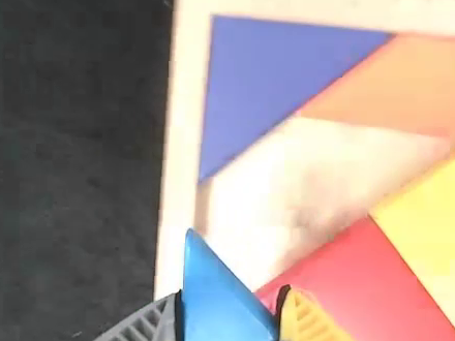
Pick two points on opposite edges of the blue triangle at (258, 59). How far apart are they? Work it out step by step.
Real size ≈ 3.1 cm
Edge pixels: (225, 17), (296, 109)
Size in the image = √((296 - 225)² + (109 - 17)²) = 116 px
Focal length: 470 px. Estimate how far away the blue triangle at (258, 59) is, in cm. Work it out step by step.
Depth = focal length · real size / size in the image = 470 · 3.1 / 116 = 12.6 cm
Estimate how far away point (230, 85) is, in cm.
13.4
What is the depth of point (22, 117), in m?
0.148
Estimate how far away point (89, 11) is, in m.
0.136
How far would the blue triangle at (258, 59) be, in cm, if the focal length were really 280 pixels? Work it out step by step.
Depth = focal length · real size / size in the image = 280 · 3.1 / 116 = 7.5 cm
